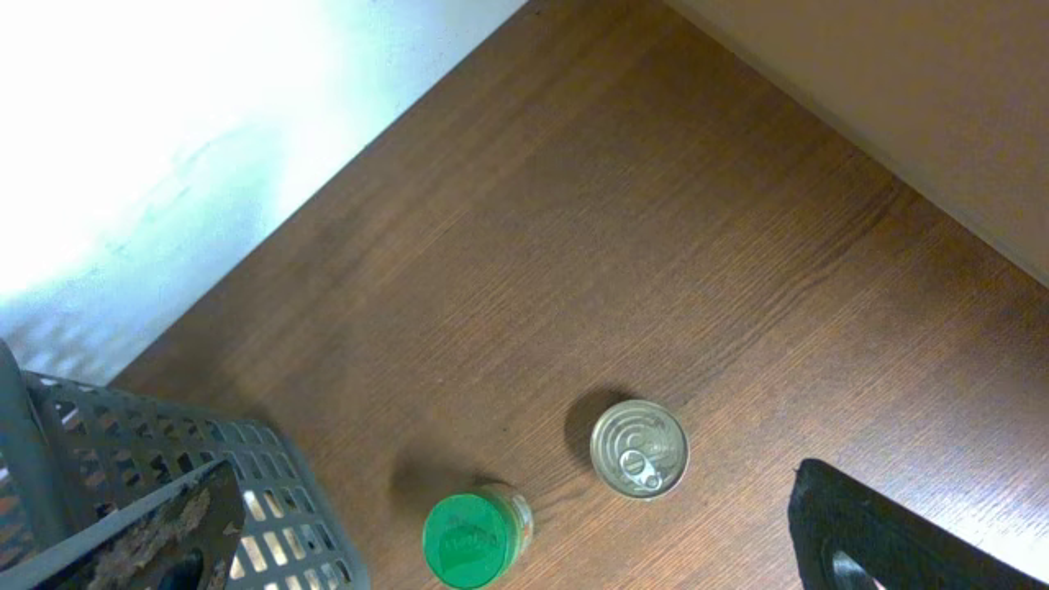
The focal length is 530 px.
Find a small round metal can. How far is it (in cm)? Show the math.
Pixel: (640, 441)
Endpoints: (603, 413), (674, 484)
Apparent size = √((674 − 603)² + (484 − 413)²) = 100 px
True size ≈ 7.4 cm
Depth = focal length × true size / apparent size = 530 × 7.4 / 100 = 39.2 cm
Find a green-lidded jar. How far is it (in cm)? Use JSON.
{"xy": [479, 530], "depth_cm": 37.9}
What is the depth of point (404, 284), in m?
0.54
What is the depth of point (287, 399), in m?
0.54
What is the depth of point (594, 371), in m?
0.47
